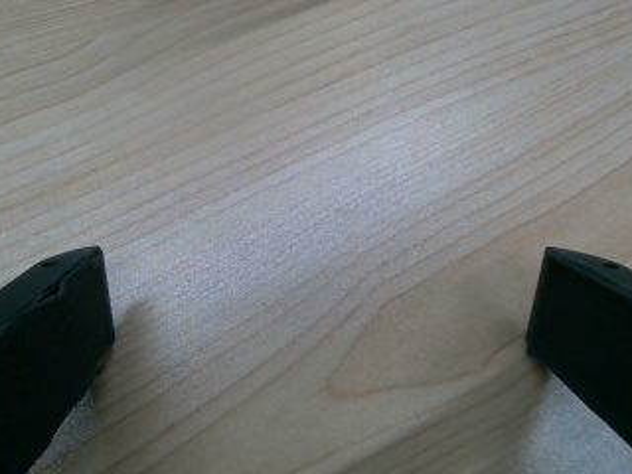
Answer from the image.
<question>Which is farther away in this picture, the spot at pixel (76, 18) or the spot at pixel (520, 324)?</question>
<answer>The spot at pixel (76, 18) lies farther out.</answer>
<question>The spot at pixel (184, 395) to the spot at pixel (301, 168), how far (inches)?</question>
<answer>That's roughly 2.5 in.</answer>
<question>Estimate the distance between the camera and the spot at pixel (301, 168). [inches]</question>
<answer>I'd say 4.6 in.</answer>
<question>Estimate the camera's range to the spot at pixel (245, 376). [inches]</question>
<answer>3.6 in, roughly.</answer>
